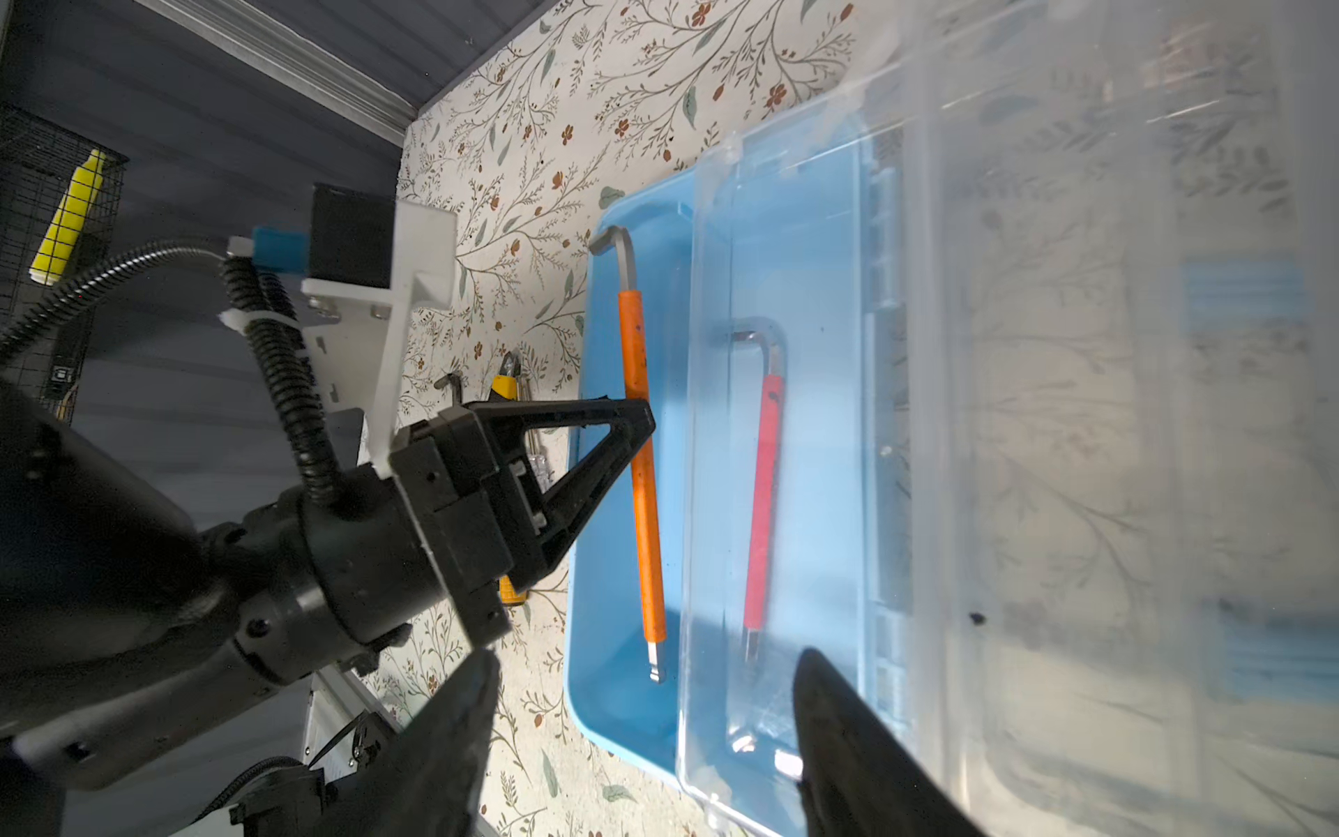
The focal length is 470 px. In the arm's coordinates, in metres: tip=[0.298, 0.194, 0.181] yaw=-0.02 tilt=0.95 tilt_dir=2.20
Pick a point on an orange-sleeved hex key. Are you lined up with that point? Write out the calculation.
Orange-sleeved hex key: at (634, 333)
Spot straight below the gripper: (874, 589)
Error right in the image ≈ -0.064 m
Error up in the image ≈ 0.108 m
Image right, in the arm's axes = (cos(yaw), sin(yaw)) = (cos(-0.02), sin(-0.02)) = (1.000, -0.020)
Image up, in the arm's axes = (-sin(yaw), cos(yaw)) = (0.020, 1.000)
Move = error right * image right + error up * image up = -0.064 * (1.000, -0.020) + 0.108 * (0.020, 1.000) = (-0.062, 0.109) m
New position = tip + move = (0.298, 0.194) + (-0.062, 0.109) = (0.236, 0.303) m
Distance to move = sqrt((-0.062)^2 + 0.109^2) = 0.125 m
Lined up (within 0.02 m)? 0.125 >= 0.02, so no
